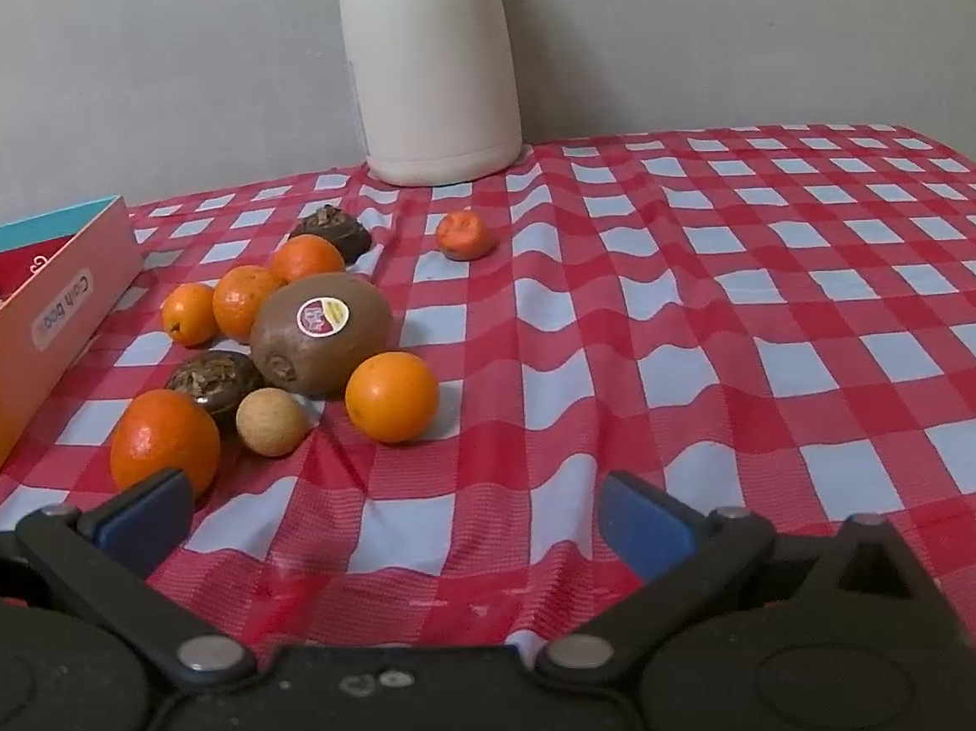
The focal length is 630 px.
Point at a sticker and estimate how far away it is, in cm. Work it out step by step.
Pixel: (321, 331)
Endpoints: (296, 317), (349, 317)
Apparent size = 349 - 296 = 53 px
Real size ~ 2.0 cm
Depth = focal length * real size / apparent size = 630 * 2.0 / 53 = 23.8 cm
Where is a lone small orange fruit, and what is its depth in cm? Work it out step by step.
Pixel: (464, 236)
Endpoints: (447, 215), (478, 259)
Apparent size = sqrt((478 - 447)**2 + (259 - 215)**2) = 54 px
Real size ~ 2.9 cm
Depth = focal length * real size / apparent size = 630 * 2.9 / 54 = 33.8 cm
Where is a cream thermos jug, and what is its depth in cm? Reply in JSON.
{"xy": [425, 25], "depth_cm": 38.9}
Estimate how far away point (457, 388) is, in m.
0.236
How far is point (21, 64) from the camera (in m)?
0.554
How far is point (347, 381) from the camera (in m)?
0.234
